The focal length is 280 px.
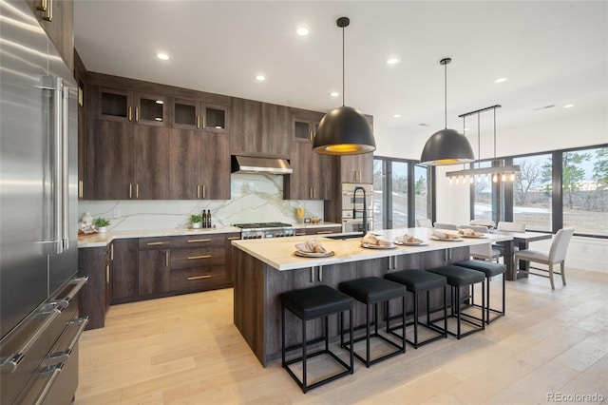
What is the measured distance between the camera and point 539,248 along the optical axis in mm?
6004

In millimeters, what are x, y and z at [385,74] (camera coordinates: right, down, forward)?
(1074, -1690, 3707)

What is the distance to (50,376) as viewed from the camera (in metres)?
1.29

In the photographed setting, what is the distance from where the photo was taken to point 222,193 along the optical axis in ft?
14.6

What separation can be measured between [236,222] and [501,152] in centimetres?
626

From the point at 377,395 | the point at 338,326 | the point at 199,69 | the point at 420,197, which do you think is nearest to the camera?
the point at 377,395

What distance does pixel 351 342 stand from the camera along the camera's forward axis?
207 centimetres

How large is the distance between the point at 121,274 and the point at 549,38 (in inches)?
216

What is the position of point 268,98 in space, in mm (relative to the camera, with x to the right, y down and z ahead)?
(-580, -1695, 4566)

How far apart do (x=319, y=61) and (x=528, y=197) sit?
5.86 meters

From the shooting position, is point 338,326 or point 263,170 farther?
point 263,170

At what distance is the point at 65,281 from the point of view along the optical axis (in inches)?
60.4

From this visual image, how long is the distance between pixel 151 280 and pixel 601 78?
6599 millimetres

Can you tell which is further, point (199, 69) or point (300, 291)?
point (199, 69)

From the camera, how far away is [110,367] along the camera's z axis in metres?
2.25

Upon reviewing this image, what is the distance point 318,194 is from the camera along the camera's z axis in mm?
5332

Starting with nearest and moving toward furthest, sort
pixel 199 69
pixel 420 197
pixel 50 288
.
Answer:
1. pixel 50 288
2. pixel 199 69
3. pixel 420 197

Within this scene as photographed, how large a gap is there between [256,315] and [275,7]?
266cm

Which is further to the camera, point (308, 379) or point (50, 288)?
point (308, 379)

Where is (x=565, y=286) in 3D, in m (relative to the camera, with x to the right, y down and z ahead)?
(4.02, 1.29, 4.30)

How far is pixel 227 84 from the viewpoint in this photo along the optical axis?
13.2 feet

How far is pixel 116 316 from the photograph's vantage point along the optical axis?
10.6 ft

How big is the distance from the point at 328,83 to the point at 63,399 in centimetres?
407
